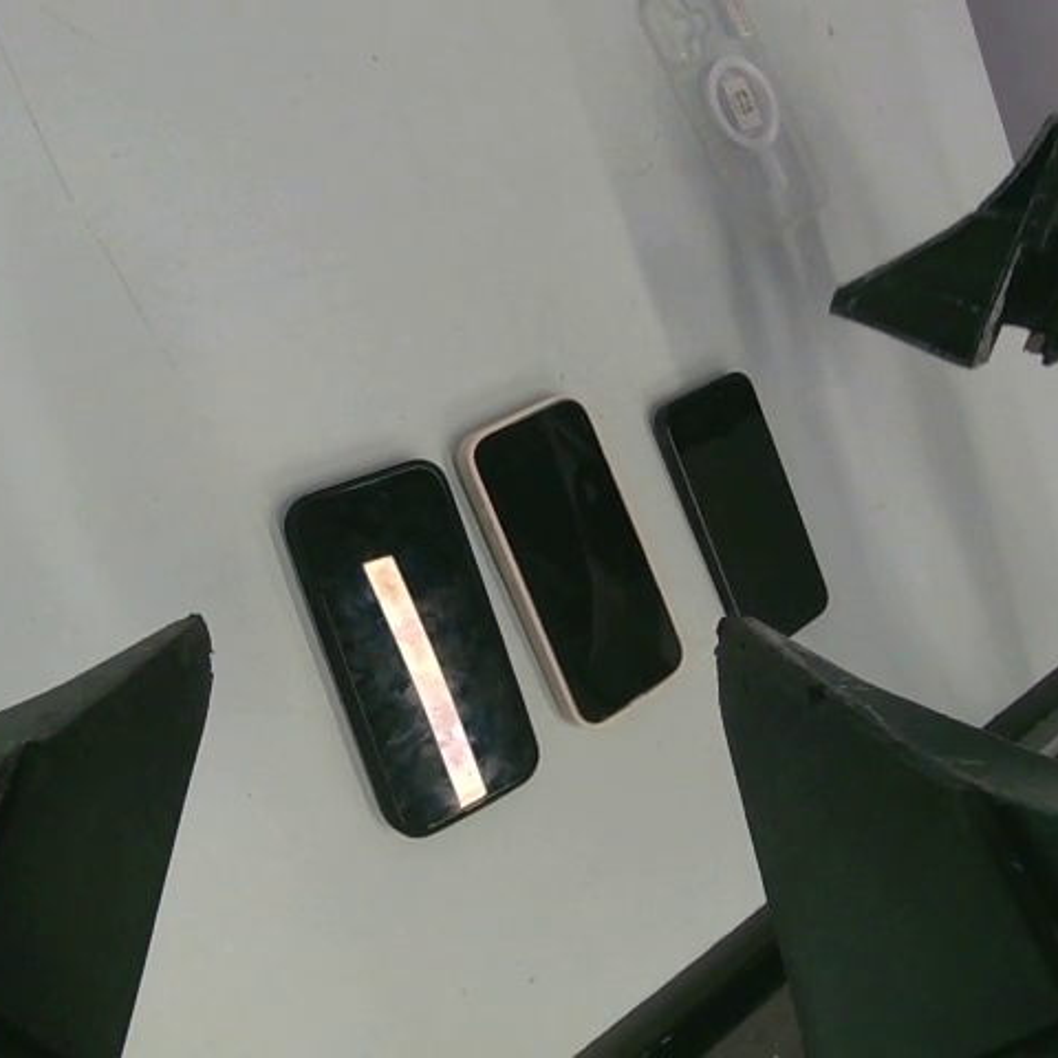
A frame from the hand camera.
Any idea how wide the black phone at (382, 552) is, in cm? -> Around 7.6 cm, I'd say.
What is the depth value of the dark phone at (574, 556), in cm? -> I'd say 40.6 cm.
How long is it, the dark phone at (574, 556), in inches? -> Roughly 5.7 in at its longest.
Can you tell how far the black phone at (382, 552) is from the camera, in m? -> Close to 0.361 m.
